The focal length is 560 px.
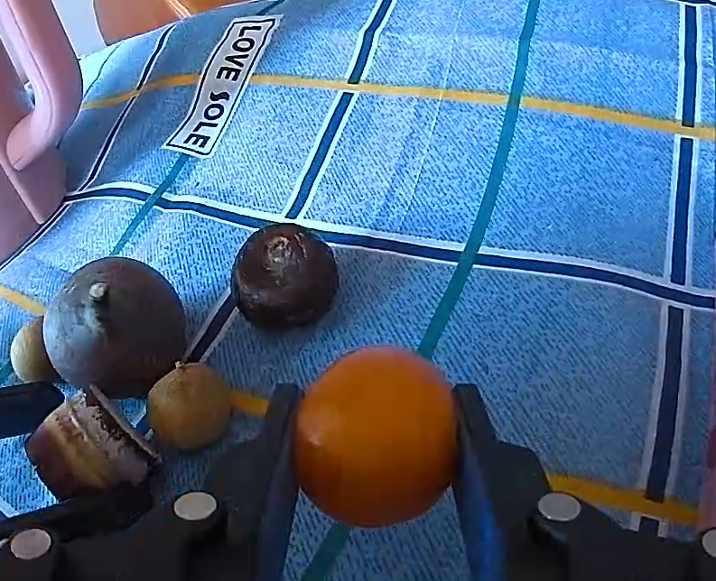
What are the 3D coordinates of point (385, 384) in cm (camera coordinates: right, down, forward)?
(0.5, 1.8, 10.5)

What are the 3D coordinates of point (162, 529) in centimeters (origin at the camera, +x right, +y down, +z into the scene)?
(-2.9, 3.6, 7.3)

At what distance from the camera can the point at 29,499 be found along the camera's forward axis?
0.514ft

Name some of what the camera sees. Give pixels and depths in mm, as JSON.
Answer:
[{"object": "orange", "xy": [376, 435], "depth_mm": 98}, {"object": "blue checked cloth", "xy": [545, 142], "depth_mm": 215}]

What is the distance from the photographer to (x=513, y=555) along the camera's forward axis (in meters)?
0.072

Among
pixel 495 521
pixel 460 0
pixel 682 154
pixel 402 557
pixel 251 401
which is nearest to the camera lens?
pixel 495 521

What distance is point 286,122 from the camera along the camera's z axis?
0.839 ft

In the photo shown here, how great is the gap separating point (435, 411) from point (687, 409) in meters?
0.091

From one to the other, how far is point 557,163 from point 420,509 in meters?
0.160

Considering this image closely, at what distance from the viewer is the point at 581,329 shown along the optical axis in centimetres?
16.7

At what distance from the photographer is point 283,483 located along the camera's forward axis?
9.5cm

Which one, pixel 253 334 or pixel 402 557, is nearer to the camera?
pixel 402 557

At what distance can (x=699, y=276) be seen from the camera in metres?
0.173

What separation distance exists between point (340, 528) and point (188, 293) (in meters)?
0.115

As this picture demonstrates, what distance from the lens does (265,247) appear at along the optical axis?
192mm

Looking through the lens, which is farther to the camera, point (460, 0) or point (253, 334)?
point (460, 0)

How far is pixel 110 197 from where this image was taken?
0.268m

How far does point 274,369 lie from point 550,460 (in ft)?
0.304
